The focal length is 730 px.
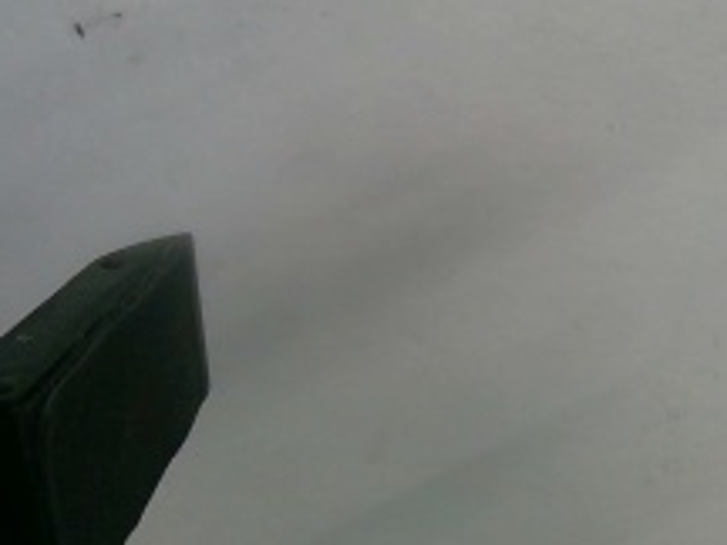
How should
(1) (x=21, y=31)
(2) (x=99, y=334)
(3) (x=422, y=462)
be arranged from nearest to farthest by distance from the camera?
1. (2) (x=99, y=334)
2. (1) (x=21, y=31)
3. (3) (x=422, y=462)

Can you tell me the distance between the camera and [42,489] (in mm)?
65

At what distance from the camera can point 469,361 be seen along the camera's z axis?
161 mm

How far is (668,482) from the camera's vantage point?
0.553ft

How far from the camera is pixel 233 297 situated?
6.17 inches

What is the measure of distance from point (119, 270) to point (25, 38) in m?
0.08

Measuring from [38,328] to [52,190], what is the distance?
3.32 inches

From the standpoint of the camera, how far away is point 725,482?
0.17m

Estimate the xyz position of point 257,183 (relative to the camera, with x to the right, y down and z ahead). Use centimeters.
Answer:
(-2.1, -1.8, 15.2)

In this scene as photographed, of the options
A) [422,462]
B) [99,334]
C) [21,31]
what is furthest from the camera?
[422,462]

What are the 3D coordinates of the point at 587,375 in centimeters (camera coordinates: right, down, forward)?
(5.1, 2.3, 16.3)

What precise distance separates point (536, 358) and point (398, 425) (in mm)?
34

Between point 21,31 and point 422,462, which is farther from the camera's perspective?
point 422,462

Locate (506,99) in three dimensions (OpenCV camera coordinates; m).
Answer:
(0.030, -0.036, 0.150)

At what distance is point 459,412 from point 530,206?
0.158ft

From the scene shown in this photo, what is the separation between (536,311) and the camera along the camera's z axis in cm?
15.9

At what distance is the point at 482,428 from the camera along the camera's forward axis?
0.16 m

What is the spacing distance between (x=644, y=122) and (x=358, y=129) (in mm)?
62

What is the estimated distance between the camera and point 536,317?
16.0 centimetres

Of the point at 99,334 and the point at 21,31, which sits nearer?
the point at 99,334

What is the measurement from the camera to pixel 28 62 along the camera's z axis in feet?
0.48

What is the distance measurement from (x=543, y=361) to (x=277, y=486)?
64mm

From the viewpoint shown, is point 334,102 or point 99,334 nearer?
point 99,334
